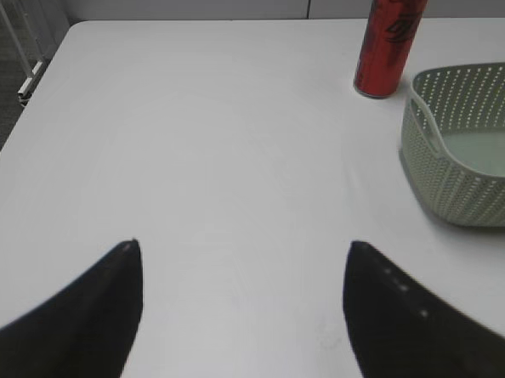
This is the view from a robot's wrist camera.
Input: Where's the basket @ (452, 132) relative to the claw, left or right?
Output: right
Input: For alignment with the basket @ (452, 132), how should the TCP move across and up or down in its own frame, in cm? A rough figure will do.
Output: right by 25, down by 6
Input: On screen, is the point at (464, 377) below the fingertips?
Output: yes
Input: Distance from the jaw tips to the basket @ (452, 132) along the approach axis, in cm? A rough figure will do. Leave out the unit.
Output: 37
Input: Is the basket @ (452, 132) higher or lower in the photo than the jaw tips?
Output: higher
